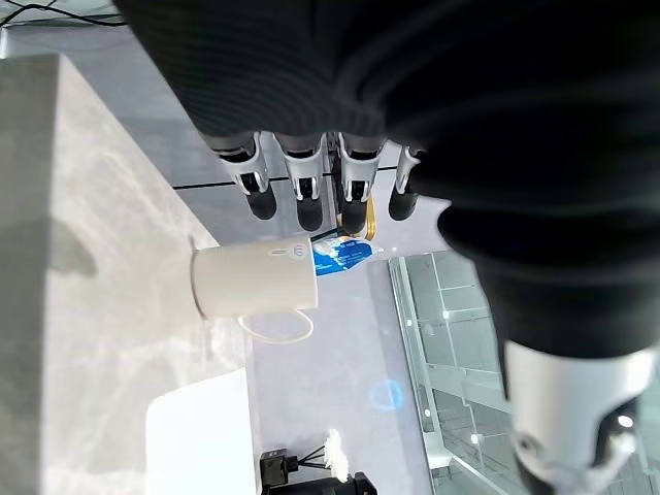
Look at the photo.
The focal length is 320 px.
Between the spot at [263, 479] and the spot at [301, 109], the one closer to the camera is the spot at [301, 109].
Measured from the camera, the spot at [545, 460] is 0.099 m away.
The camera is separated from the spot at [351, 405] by 0.616 m.
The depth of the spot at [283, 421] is 0.591 m.
